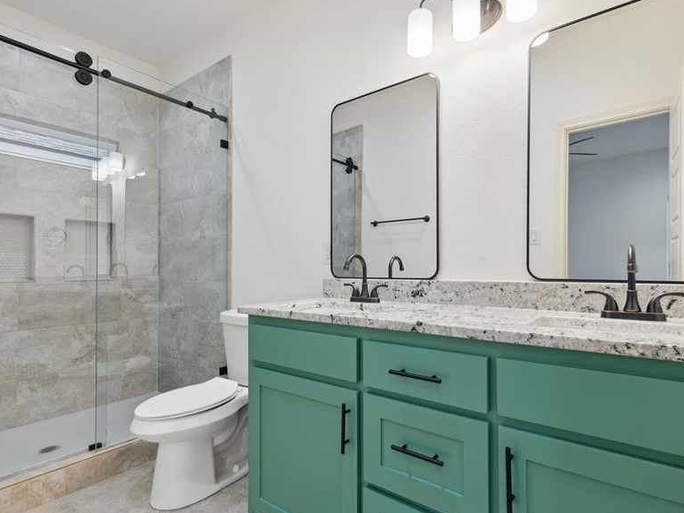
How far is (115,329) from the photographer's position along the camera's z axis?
2.54 metres

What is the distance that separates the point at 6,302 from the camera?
2252mm

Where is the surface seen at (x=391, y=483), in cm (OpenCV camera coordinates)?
(14, 66, 108)

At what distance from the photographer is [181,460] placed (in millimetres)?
1704

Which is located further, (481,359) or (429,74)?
(429,74)

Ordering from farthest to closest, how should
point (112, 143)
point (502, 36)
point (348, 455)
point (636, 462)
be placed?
point (112, 143) → point (502, 36) → point (348, 455) → point (636, 462)

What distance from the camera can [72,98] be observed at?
2348 millimetres

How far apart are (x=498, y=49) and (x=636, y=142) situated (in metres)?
0.62

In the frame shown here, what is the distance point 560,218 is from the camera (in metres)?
1.31

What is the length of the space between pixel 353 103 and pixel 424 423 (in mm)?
1510

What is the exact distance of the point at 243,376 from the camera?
2.01m

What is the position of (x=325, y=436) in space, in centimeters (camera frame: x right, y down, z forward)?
(-5, 59, 123)

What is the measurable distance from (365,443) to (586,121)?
1293mm

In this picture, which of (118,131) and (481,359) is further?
(118,131)

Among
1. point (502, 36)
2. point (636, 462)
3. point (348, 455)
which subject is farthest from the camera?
point (502, 36)

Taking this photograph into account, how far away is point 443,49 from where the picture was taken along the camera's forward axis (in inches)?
63.1

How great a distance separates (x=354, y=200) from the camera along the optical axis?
1.87 meters

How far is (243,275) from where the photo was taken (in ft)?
7.89

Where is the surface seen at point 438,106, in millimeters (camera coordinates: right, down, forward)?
(415, -643, 1607)

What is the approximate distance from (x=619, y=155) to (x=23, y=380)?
10.5 feet

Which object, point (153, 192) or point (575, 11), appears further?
point (153, 192)

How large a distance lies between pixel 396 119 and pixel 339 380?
3.90ft

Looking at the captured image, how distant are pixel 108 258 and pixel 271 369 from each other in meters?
1.69
